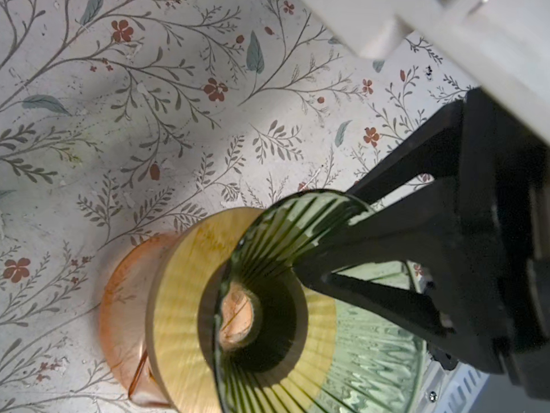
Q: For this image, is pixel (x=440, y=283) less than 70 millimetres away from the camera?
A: No.
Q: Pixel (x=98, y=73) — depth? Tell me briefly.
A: The estimated depth of pixel (x=98, y=73) from the camera is 249 millimetres.
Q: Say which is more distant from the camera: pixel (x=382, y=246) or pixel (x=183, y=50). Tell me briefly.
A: Comparing pixel (x=382, y=246) with pixel (x=183, y=50), the object at greater depth is pixel (x=183, y=50).
